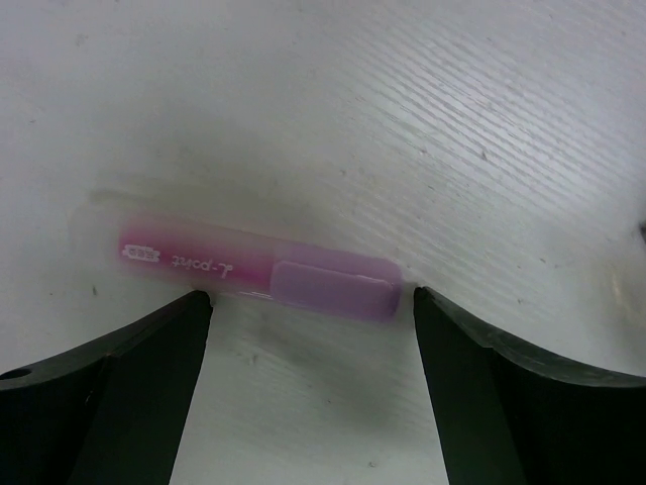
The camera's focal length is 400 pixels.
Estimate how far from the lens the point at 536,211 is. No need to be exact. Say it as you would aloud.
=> Fifteen centimetres
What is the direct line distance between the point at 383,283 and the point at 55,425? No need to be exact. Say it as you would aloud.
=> Eleven centimetres
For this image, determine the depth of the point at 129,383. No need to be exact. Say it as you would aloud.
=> Nine centimetres
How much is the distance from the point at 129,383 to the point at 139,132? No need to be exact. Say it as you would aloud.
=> Nine centimetres
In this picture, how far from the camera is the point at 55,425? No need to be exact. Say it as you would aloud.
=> Seven centimetres
